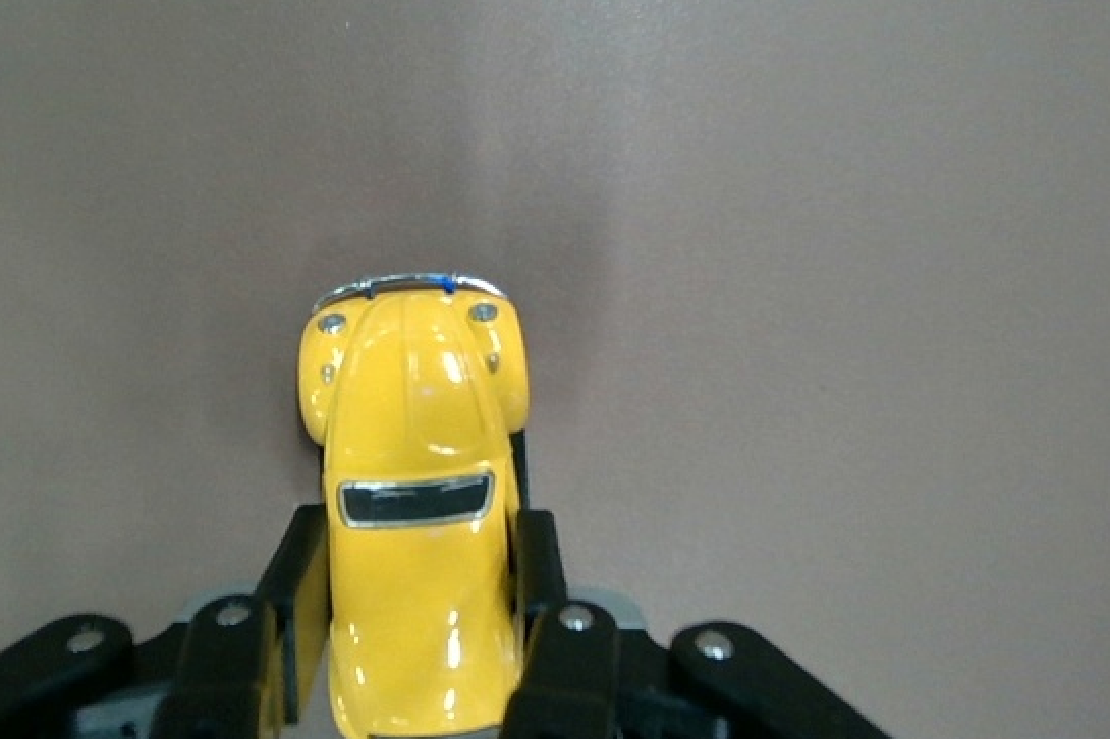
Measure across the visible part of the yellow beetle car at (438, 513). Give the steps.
Actual size ~ 3.5 cm
Opposite edges: (328, 513), (514, 513)
Size in pixels = 514 - 328 = 186 px
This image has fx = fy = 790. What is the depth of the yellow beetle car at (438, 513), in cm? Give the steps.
Depth = focal length * actual size / size in pixels = 790 * 3.5 / 186 = 14.9 cm
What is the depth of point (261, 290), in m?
0.175
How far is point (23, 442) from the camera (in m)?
0.173
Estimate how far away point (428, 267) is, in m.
0.177
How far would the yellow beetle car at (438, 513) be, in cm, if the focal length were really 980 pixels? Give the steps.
Depth = focal length * actual size / size in pixels = 980 * 3.5 / 186 = 18.4 cm
